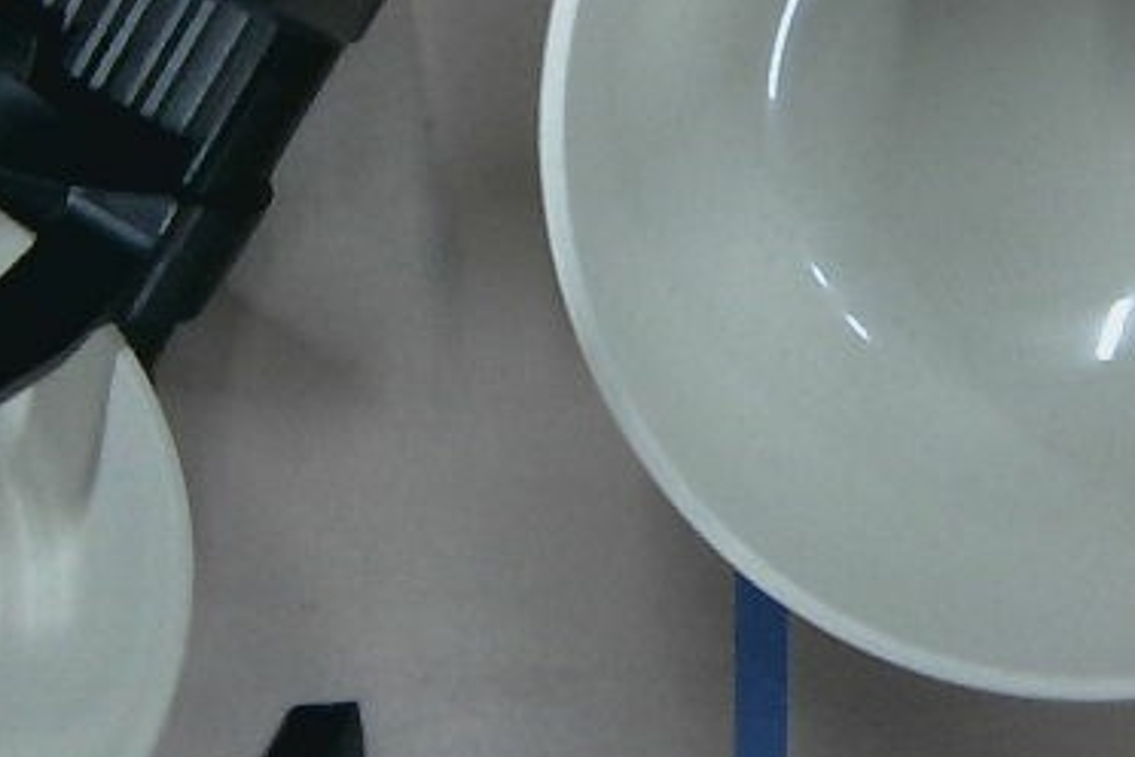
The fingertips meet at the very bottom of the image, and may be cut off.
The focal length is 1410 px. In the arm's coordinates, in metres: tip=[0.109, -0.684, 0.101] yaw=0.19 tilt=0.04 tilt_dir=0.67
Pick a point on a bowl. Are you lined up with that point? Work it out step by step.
Bowl: pixel (1093, 62)
Going straight down, the gripper lands at: (763, 612)
Error right in the picture ≈ 0.065 m
Error up in the picture ≈ 0.075 m
Picture right, in the arm's axes = (cos(yaw), sin(yaw)) = (cos(0.19), sin(0.19)) = (0.982, 0.189)
Picture up, in the arm's axes = (-sin(yaw), cos(yaw)) = (-0.189, 0.982)
Move = error right × picture right + error up × picture up = 0.065 × (0.982, 0.189) + 0.075 × (-0.189, 0.982) = (0.050, 0.086) m
New position = tip + move = (0.109, -0.684) + (0.050, 0.086) = (0.159, -0.598) m
Length of the move = √(0.050² + 0.086²) = 0.099 m
Lined up (within 0.02 m)? 0.099 ≥ 0.02, so no
